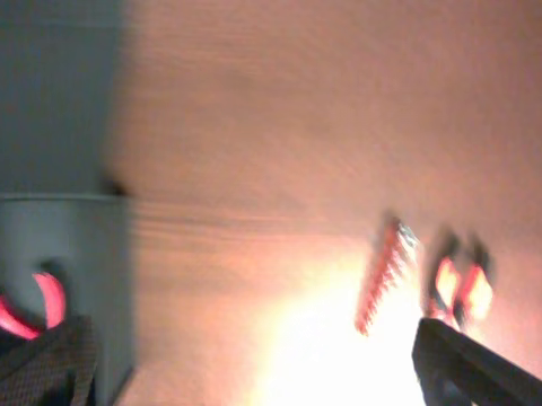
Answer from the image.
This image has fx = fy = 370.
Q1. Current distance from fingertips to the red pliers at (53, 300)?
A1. 13.5 inches

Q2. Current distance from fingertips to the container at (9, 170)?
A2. 11.0 inches

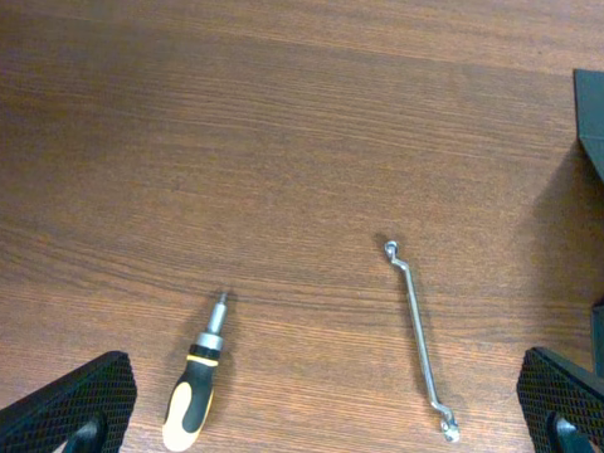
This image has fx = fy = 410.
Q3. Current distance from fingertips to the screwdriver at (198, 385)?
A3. 9.7 inches

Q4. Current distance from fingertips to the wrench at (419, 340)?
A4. 10.2 inches

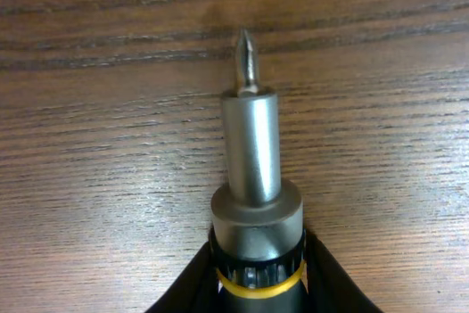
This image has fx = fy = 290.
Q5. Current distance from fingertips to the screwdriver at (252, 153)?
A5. 1.8 inches

